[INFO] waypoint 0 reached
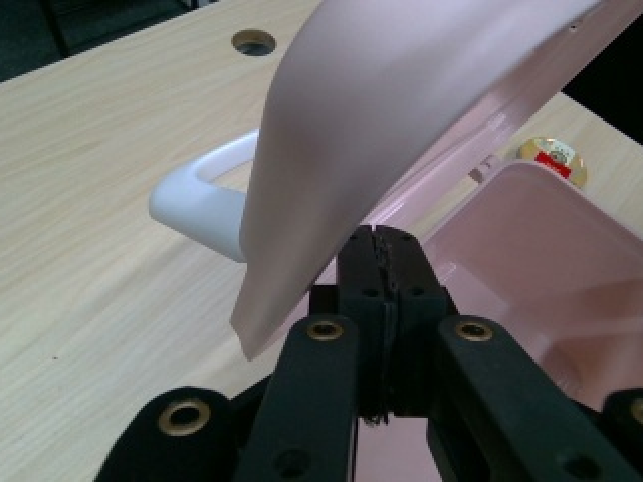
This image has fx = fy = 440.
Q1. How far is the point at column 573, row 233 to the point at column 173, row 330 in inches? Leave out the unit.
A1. 11.0

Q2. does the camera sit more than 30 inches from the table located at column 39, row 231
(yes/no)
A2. no

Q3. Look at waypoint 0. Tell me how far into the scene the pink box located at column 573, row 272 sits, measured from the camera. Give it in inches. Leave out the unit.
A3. 11.5

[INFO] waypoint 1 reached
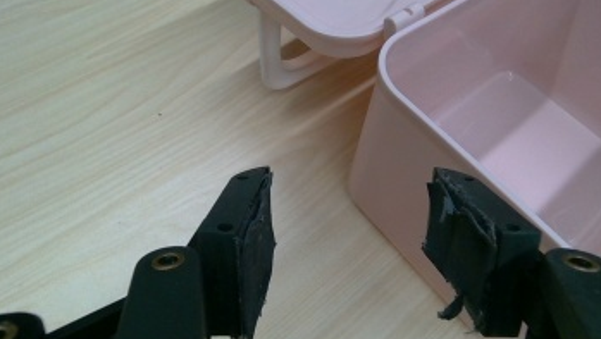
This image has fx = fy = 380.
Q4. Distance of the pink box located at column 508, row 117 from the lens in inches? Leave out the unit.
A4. 12.1

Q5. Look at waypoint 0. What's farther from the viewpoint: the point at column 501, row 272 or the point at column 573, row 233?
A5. point at column 501, row 272

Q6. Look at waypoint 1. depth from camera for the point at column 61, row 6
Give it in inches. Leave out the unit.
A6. 13.7

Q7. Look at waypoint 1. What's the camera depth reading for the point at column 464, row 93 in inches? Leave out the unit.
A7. 12.3

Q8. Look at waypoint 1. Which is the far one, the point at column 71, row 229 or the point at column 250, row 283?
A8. point at column 71, row 229

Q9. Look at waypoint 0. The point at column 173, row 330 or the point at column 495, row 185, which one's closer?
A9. point at column 495, row 185

